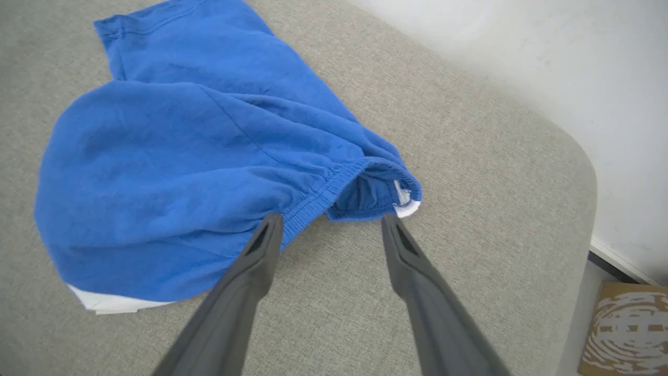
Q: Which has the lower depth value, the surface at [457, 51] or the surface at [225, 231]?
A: surface at [225, 231]
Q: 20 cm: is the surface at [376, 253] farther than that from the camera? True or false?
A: true
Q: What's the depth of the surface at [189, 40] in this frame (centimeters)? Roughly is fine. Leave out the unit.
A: 24
